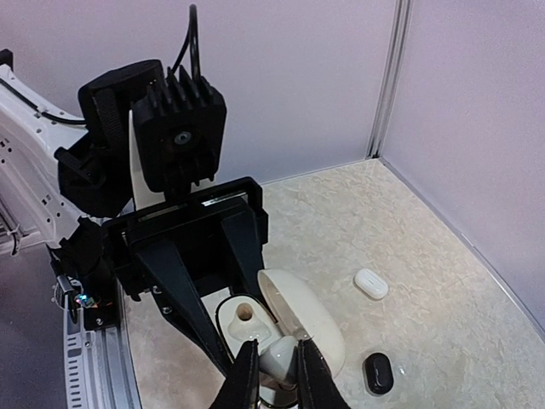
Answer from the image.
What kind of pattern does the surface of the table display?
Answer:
The table surface has a mottled, stone-like pattern in pale beige tones.
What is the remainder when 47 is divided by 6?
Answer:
The remainder is 5.
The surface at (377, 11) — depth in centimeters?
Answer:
About 56.0 cm
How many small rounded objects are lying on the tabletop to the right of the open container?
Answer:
Two objects.
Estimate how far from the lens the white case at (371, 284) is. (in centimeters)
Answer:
About 47.3 cm
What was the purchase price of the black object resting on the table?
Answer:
The photo cannot show its price.
